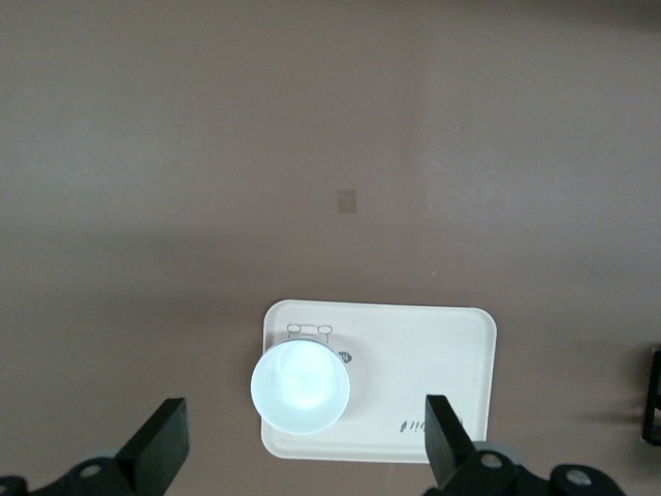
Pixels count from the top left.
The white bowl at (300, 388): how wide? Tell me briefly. About 4.6in across.
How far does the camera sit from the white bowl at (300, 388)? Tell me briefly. Close to 20.5in.
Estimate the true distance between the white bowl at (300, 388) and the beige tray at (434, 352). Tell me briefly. It's about 7.2in.
